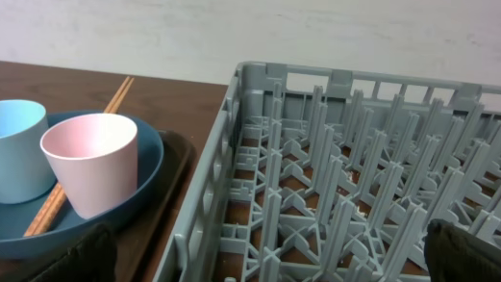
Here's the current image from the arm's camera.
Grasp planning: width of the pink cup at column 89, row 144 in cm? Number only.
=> 7.2
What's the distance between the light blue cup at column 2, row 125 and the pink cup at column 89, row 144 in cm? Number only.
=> 9.4
